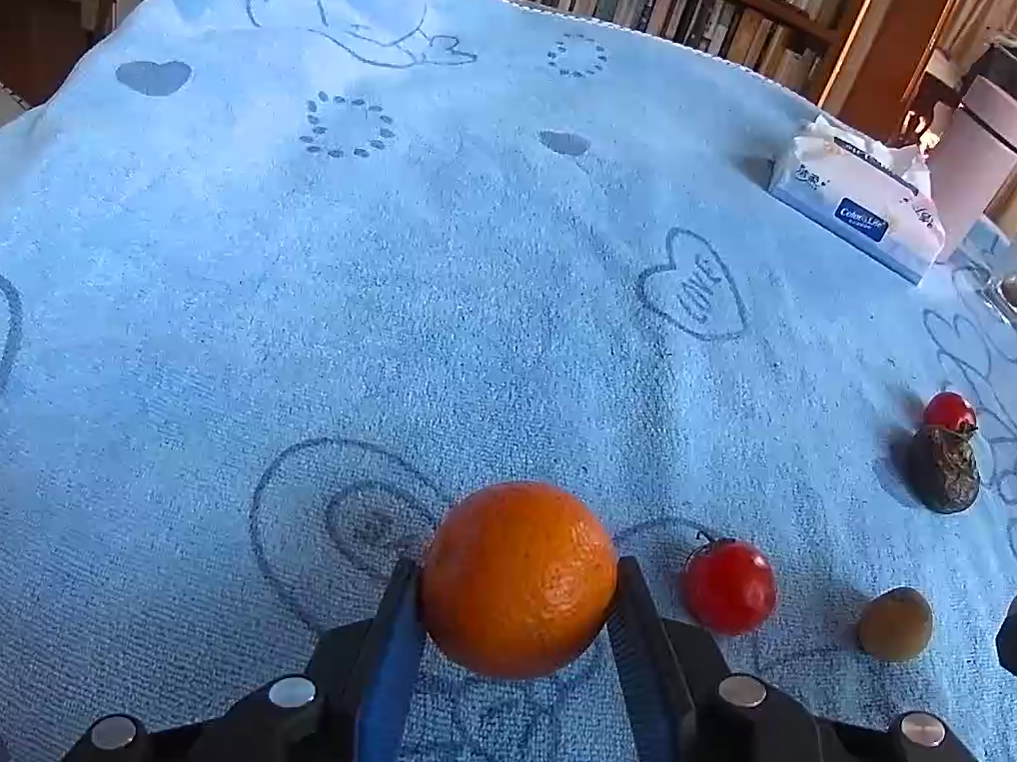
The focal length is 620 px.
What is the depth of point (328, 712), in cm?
7.4
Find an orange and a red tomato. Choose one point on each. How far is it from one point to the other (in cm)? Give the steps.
Orange: at (519, 568), depth ~ 10.0 cm
Red tomato: at (730, 590), depth ~ 15.4 cm
Gap in the image plane ~ 6.1 cm
Depth gap = 15.4 - 10.0 = 5.4 cm
Straight-line distance = sqrt(gap in the image plane**2 + depth gap**2) = sqrt(6.1**2 + 5.4**2) = 8.1 cm
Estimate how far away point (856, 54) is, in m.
1.070
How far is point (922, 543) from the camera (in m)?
0.208
